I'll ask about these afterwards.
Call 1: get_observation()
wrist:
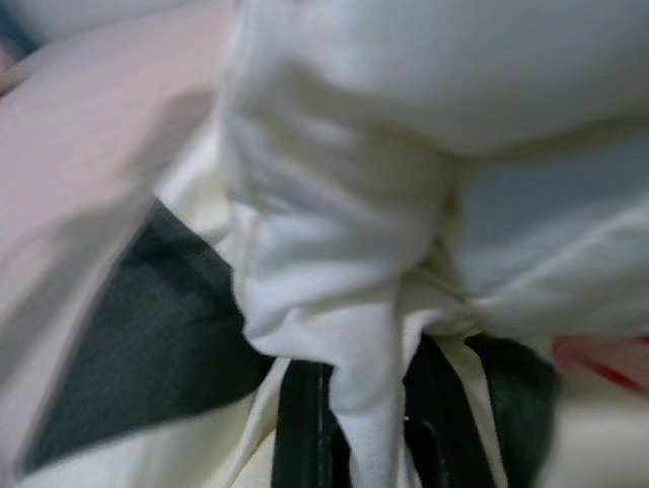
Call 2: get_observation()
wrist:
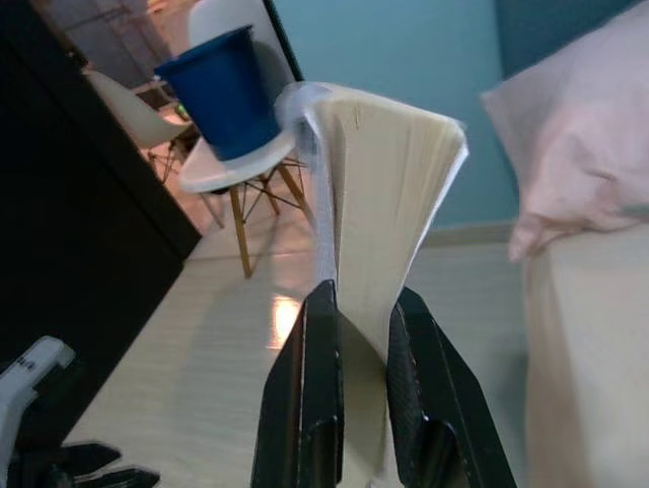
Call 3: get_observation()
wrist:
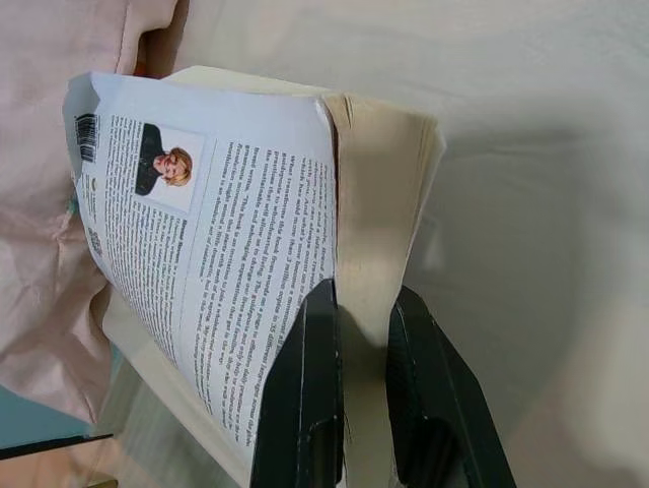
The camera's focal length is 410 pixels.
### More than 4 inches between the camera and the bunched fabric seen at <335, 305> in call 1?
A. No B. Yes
A

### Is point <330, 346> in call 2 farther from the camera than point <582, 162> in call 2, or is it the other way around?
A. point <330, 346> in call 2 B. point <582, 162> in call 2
B

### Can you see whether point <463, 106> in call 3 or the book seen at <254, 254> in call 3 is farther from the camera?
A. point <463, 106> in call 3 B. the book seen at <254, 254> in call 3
A

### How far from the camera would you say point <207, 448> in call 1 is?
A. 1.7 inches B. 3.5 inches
B

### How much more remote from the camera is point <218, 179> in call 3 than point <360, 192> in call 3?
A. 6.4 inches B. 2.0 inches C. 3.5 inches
B

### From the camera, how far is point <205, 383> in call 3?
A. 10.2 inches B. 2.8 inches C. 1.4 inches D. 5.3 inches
D

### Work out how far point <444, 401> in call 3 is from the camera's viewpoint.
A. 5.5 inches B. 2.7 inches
B

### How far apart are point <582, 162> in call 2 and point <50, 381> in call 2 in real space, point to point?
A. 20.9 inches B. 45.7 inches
A

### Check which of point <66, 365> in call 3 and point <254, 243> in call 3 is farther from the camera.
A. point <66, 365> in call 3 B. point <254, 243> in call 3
A

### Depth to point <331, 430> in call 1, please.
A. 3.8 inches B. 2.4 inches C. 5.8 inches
B

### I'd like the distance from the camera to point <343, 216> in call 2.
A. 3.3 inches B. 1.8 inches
A

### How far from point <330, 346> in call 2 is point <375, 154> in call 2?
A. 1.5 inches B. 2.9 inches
A

